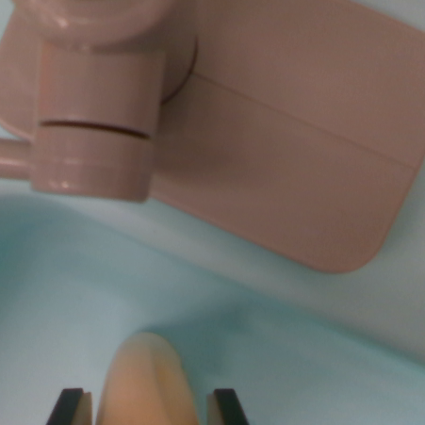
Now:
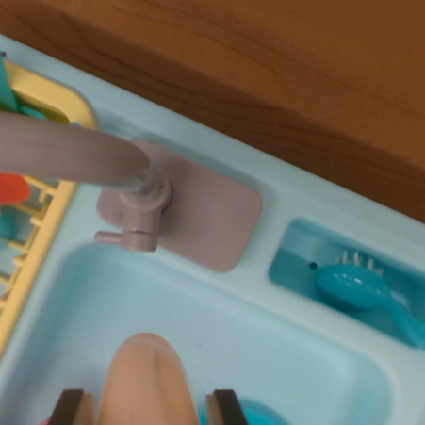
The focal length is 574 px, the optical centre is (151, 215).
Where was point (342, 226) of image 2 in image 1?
out of view
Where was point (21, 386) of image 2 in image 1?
out of view
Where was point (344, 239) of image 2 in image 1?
out of view
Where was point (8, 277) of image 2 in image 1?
out of view
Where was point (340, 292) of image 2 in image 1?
out of view
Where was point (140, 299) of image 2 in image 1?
[121, 326]
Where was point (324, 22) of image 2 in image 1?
out of view
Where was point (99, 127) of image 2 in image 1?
out of view
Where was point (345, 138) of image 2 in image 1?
out of view
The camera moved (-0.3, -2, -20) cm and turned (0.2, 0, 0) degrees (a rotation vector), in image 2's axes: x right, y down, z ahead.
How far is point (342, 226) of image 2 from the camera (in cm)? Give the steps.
In image 1: out of view, so can't triangulate
Depth ~ 32.2 cm
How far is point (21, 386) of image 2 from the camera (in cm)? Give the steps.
In image 1: out of view, so can't triangulate
Depth ~ 36.4 cm
